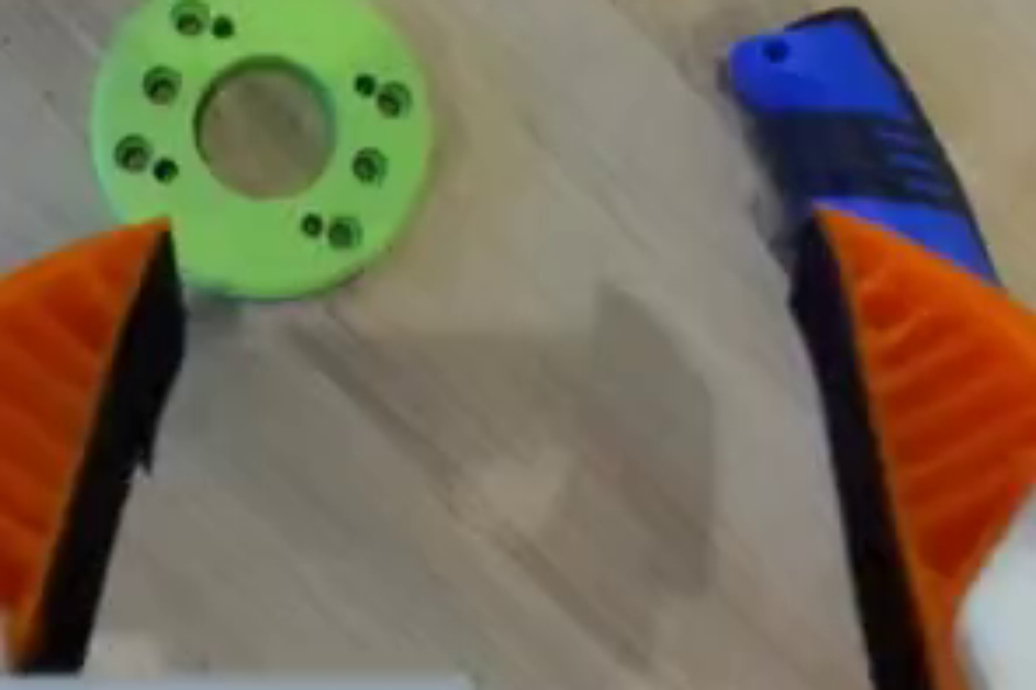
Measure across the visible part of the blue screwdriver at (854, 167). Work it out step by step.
Physical span: about 4.4 cm
Edges: (786, 200), (932, 132)
Apparent span = sqrt((932 - 786)^2 + (200 - 132)^2) = 161 px
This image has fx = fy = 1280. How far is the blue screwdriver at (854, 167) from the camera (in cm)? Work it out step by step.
Distance = focal length * physical span / apparent span = 1280 * 4.4 / 161 = 35.0 cm
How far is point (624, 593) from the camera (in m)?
0.365
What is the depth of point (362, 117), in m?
0.340
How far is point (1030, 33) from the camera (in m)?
0.413
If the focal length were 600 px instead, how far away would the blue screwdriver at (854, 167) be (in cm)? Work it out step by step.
Distance = focal length * physical span / apparent span = 600 * 4.4 / 161 = 16.4 cm
